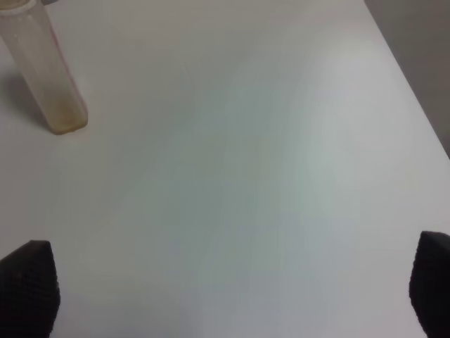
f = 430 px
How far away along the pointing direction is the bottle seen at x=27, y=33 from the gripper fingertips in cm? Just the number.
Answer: 28.3
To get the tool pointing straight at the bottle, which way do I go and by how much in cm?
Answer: left 16.1; up 3.9
